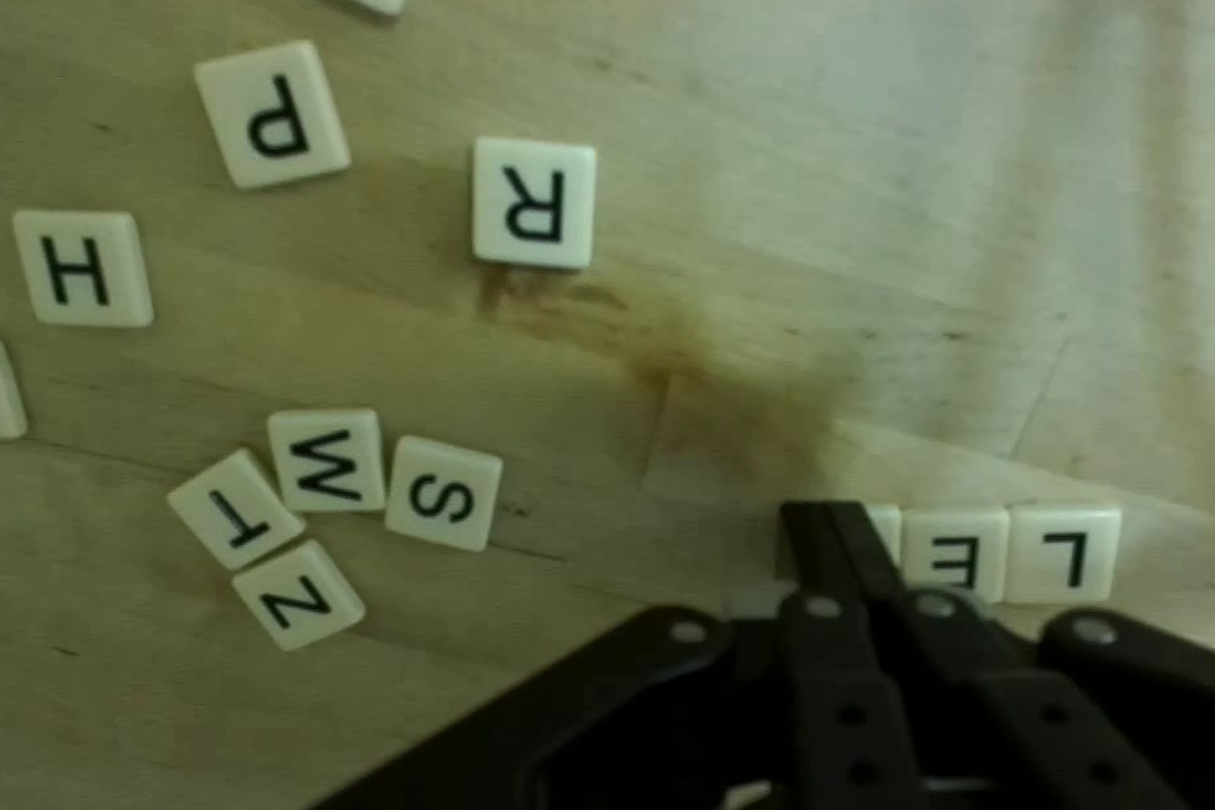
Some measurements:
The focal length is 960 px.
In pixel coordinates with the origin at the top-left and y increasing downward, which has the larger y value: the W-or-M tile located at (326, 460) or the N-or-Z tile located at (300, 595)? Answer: the N-or-Z tile
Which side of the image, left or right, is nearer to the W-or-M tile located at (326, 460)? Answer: left
